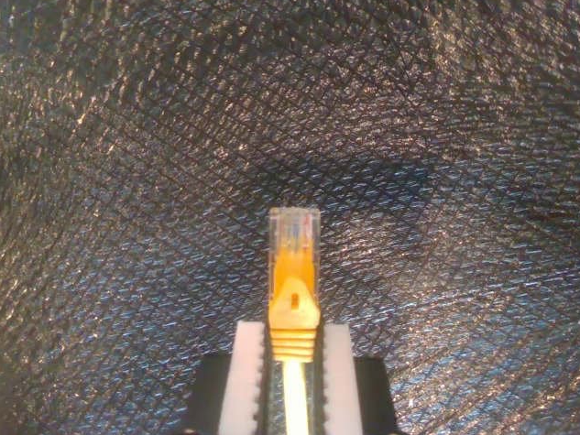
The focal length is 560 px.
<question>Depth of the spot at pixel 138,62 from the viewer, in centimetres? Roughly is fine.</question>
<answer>Depth: 36 centimetres.</answer>
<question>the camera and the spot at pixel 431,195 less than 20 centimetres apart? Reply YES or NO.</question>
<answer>NO</answer>
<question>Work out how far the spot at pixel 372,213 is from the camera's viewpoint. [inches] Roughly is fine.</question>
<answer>It's roughly 13 inches from the lens.</answer>
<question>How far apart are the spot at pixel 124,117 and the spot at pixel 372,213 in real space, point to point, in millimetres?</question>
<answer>It comes to 169 millimetres.</answer>
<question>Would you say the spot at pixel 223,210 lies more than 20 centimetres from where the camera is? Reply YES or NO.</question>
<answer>YES</answer>
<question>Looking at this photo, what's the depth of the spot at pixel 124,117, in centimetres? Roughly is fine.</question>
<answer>It's about 36 centimetres away.</answer>
